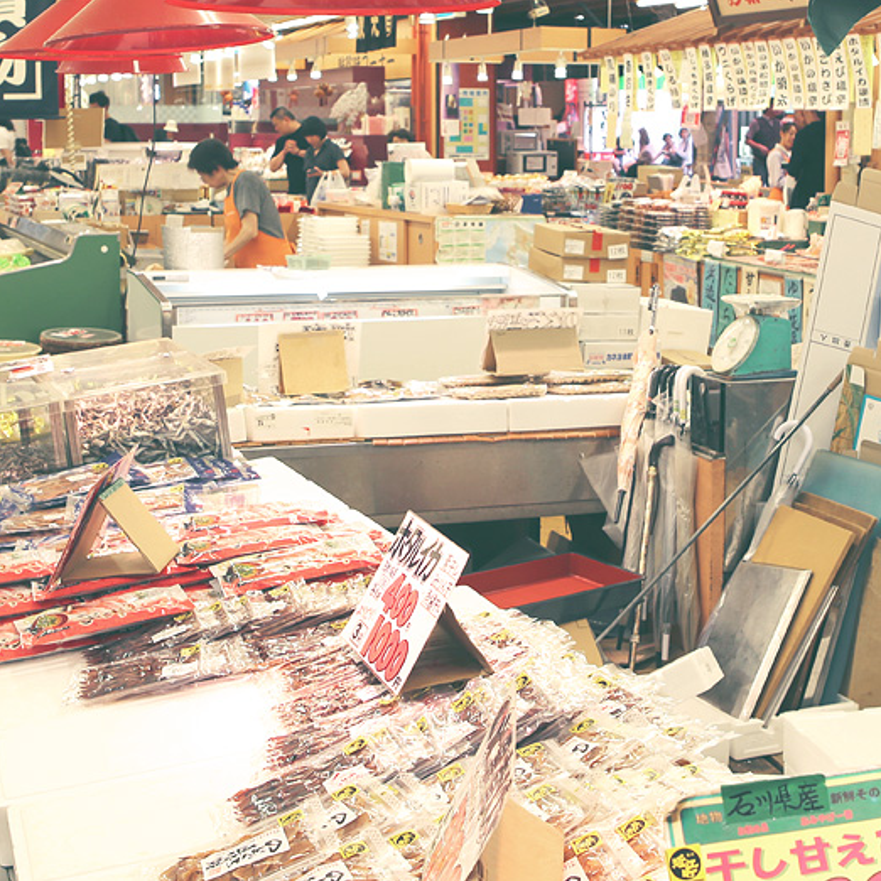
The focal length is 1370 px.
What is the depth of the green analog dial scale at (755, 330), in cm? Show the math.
Edges: (711, 352), (791, 352)
Real span ≈ 24.8 cm
Span in the image = 791 - 711 = 80 px
Distance = focal length · real span / span in the image = 1370 · 24.8 / 80 = 424.7 cm
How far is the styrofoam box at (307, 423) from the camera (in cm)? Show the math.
Edges: (246, 423), (354, 423)
Real span ≈ 31.3 cm
Span in the image = 354 - 246 = 108 px
Distance = focal length · real span / span in the image = 1370 · 31.3 / 108 = 397.0 cm
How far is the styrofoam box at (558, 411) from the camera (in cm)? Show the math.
Edges: (507, 415), (624, 409)
Real span ≈ 35.9 cm
Span in the image = √((624 - 507)² + (415 - 409)²) = 117 px
Distance = focal length · real span / span in the image = 1370 · 35.9 / 117 = 420.4 cm
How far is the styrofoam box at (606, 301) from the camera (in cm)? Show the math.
Edges: (575, 294), (641, 295)
Real span ≈ 25.1 cm
Span in the image = √((641 - 575)² + (295 - 294)²) = 66 px
Distance = focal length · real span / span in the image = 1370 · 25.1 / 66 = 521.0 cm
